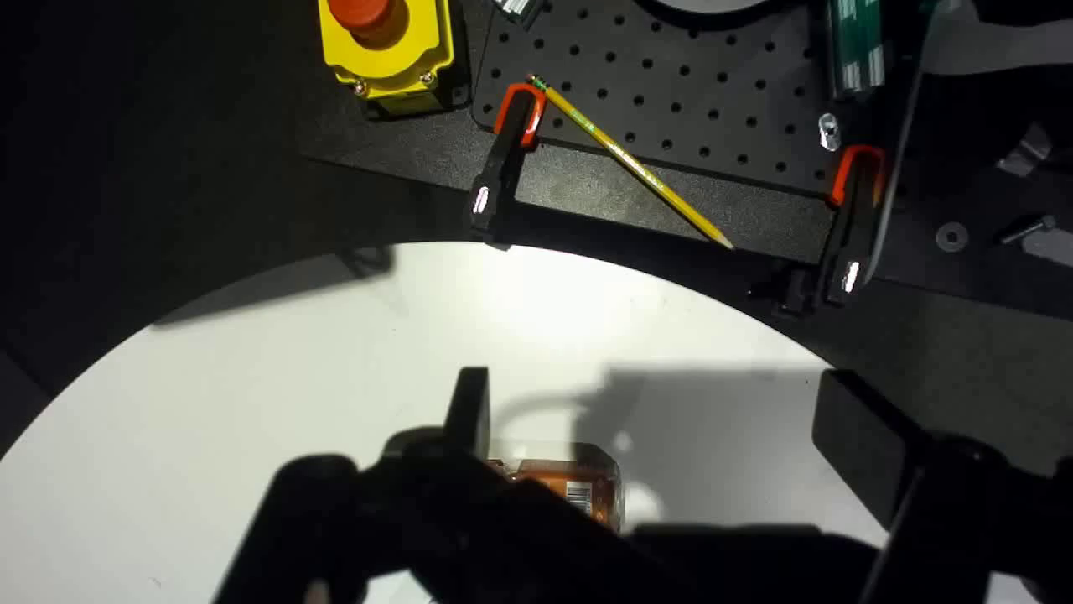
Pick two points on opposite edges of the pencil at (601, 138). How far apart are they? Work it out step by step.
Actual size ≈ 17.6 cm
Endpoints: (529, 76), (730, 248)
Apparent size = √((730 − 529)² + (248 − 76)²) = 265 px
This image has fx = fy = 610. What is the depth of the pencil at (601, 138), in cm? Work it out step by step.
Distance from the camera = focal length × actual size / apparent size = 610 × 17.6 / 265 = 40.5 cm
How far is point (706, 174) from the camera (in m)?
0.404
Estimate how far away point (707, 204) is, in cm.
40.9
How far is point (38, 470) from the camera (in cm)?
52.3
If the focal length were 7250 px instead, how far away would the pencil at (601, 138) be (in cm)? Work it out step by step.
Distance from the camera = focal length × actual size / apparent size = 7250 × 17.6 / 265 = 481.5 cm
